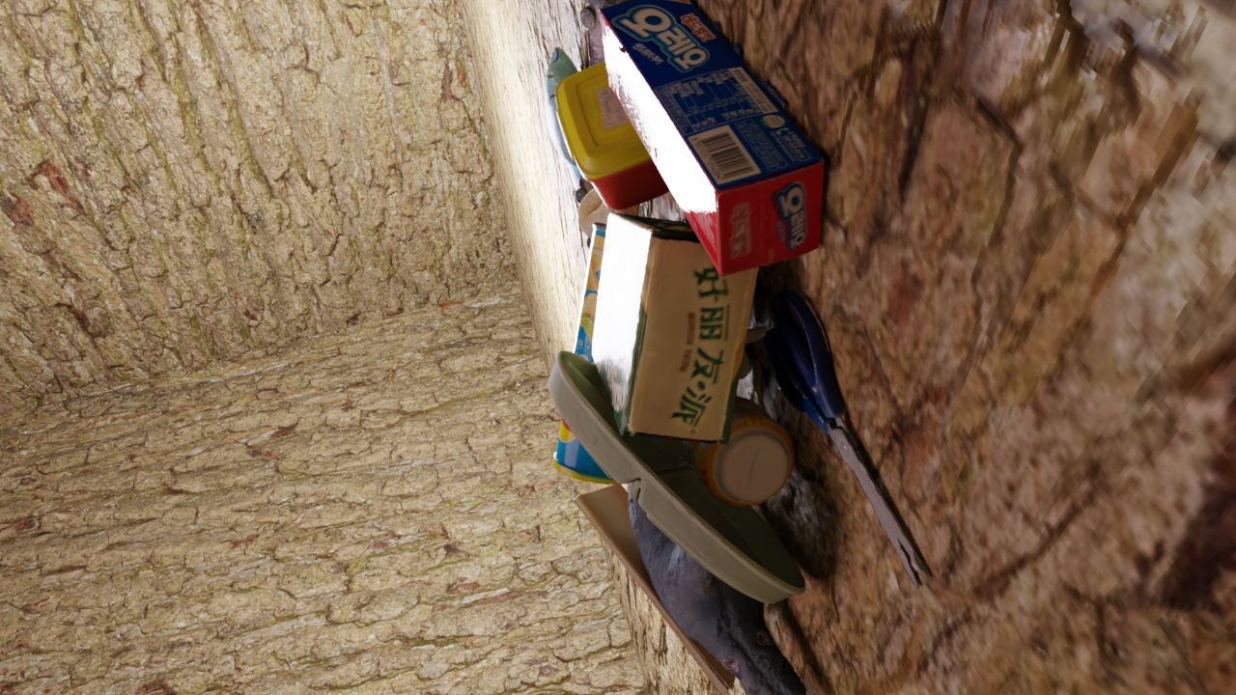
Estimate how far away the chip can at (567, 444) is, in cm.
74.5
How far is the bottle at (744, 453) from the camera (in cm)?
59.8
